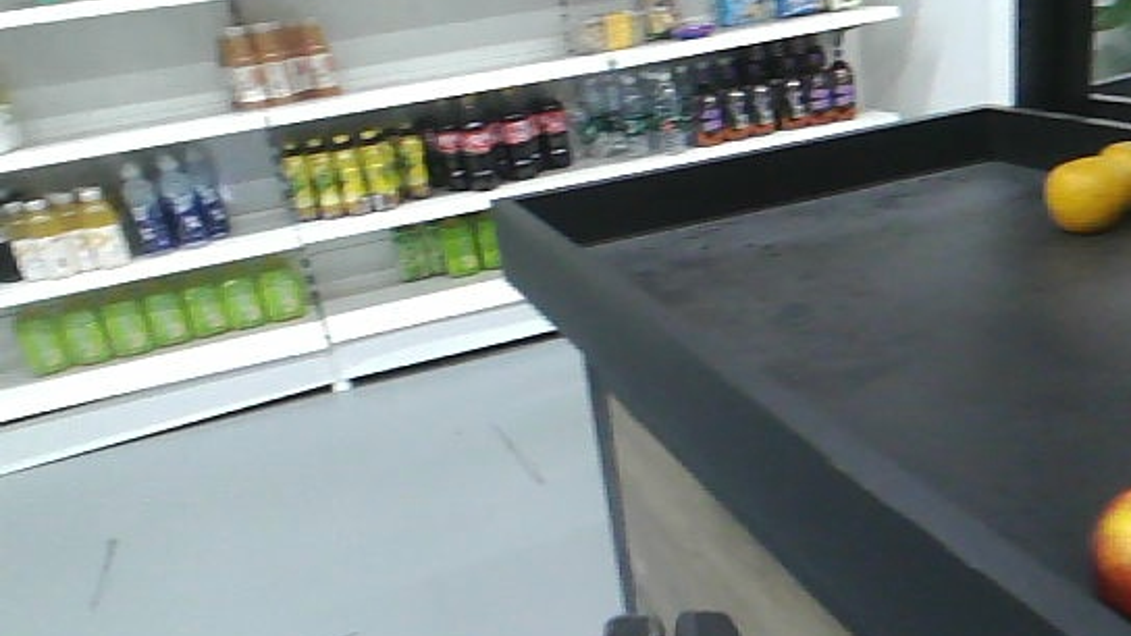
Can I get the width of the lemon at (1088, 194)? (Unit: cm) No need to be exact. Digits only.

9

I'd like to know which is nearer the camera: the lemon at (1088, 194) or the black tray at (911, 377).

black tray

